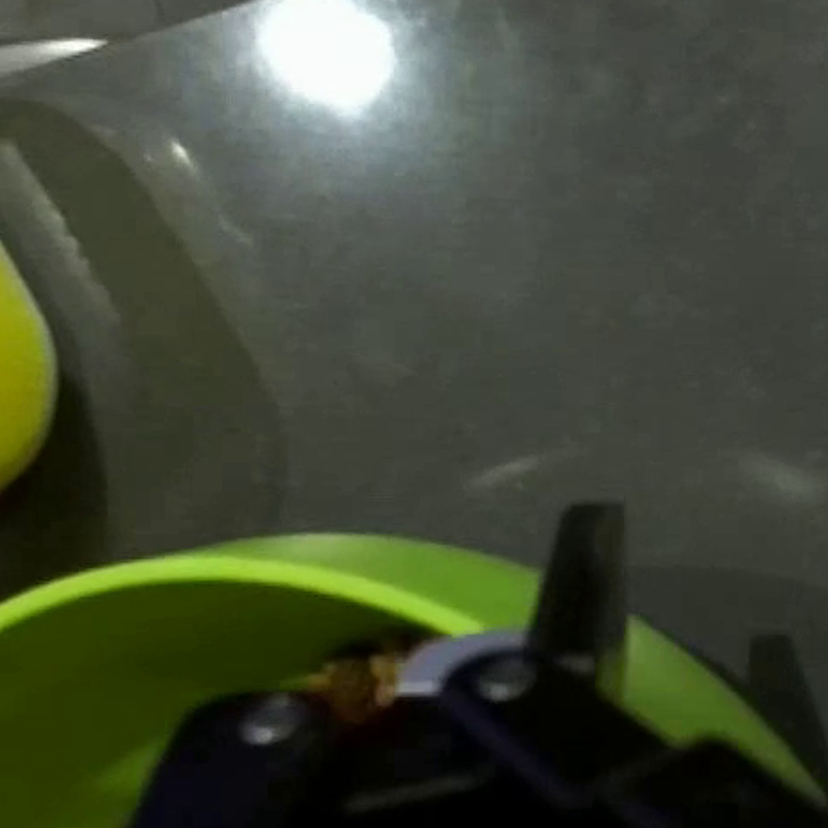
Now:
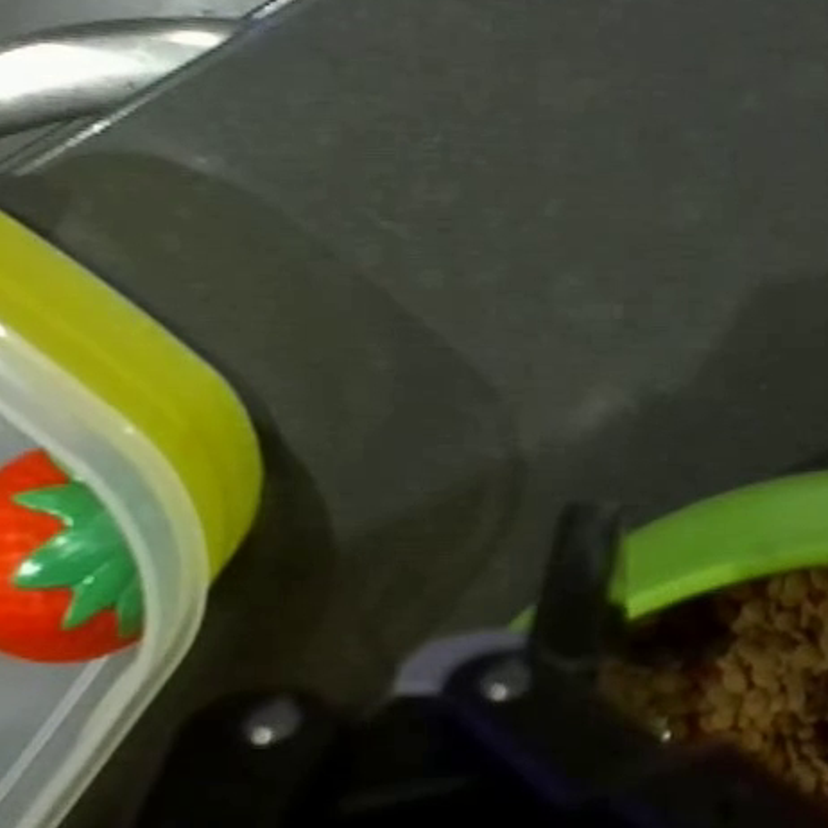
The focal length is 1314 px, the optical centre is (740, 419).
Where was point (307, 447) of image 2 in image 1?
[106, 418]
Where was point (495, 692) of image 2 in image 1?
on the gripper
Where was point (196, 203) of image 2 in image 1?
[85, 166]
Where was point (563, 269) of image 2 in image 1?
[369, 314]
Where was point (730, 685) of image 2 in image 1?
hidden
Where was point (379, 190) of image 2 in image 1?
[234, 195]
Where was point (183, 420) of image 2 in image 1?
out of view
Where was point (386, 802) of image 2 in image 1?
on the gripper
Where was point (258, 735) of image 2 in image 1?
on the gripper
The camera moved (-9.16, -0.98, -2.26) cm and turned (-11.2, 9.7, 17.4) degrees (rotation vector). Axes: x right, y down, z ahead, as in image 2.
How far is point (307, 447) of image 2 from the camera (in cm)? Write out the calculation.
Match in image 1: (106, 418)
Lens distortion: small
With the camera's turn undone = (106, 418) rotated by (11.2, -9.7, -17.4) degrees = (-205, 397)
Disparity in x = -205 - 307 = -512 px
Pixels from centre = -205 - 740 = -945 px
Depth = (focal length · move right - pixels from centre · move ahead) / disparity = (1314 · (-9.16) - (-945) · (-2.26)) / (-512) = (-12036.24 - 2135.7) / (-512) = -14171.94 / (-512) = 27.7 cm
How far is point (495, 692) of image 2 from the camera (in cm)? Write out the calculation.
Match in image 1: it moves with the camera, so can't triangulate
Estimated depth ≈ 11.3 cm
